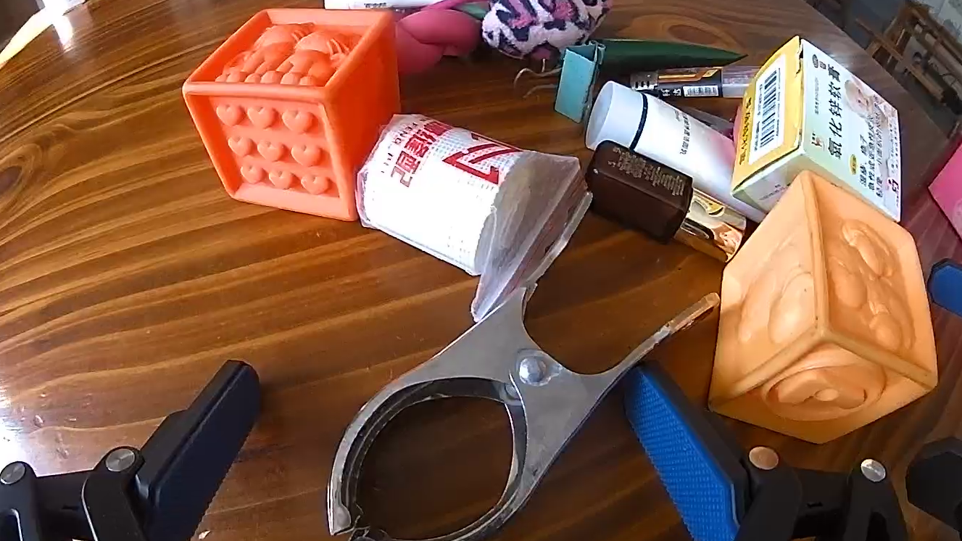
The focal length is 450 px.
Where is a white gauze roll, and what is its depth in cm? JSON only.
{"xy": [449, 188], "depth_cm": 11.9}
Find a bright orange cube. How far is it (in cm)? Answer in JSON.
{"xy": [289, 109], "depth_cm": 12.0}
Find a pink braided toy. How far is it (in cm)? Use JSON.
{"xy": [435, 36], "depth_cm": 17.9}
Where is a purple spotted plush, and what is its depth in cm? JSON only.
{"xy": [544, 12], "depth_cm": 15.8}
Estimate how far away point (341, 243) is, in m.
0.15
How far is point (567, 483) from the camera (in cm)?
10.1
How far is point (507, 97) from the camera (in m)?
0.20
